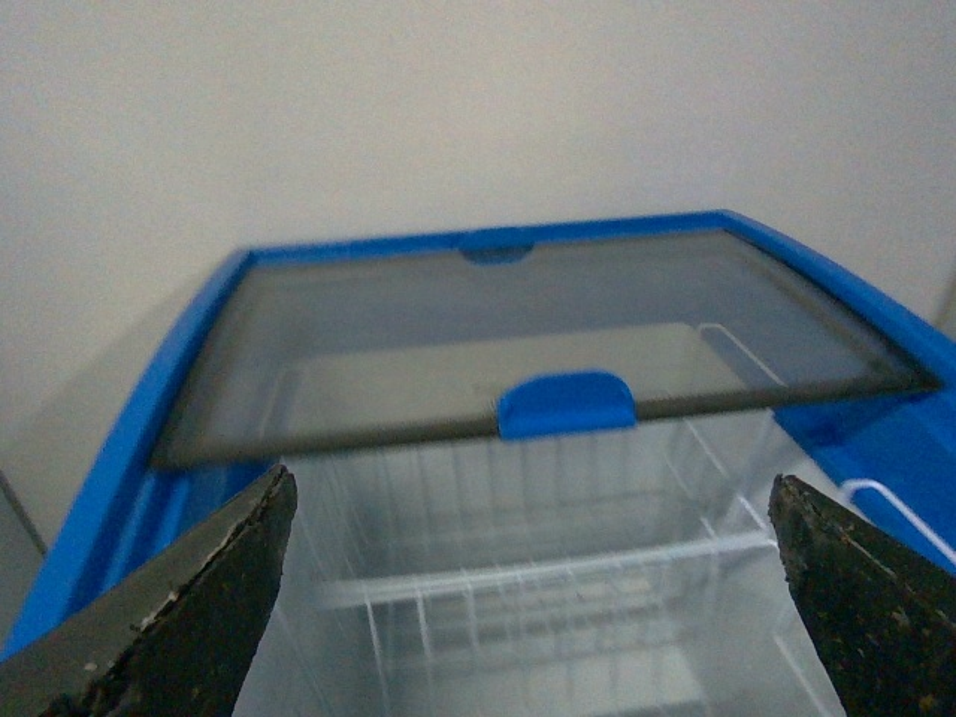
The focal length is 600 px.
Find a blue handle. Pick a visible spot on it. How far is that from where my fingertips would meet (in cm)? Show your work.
Where the fingertips would meet: pixel (529, 492), depth ≈ 10.2 cm
Blue handle: pixel (565, 404), depth ≈ 33.7 cm
Forward = object depth − fingertip depth = 33.7 − 10.2 = 23.5 cm
Right of the fingertips ≈ 4.1 cm
Down from the fingertips ≈ -0.1 cm
Distance = √(forward² + right² + down²) = √(23.5² + 4.1² + (-0.1)²) = 23.9 cm
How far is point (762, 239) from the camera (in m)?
0.559
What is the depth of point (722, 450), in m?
0.579
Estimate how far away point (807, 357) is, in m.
0.390
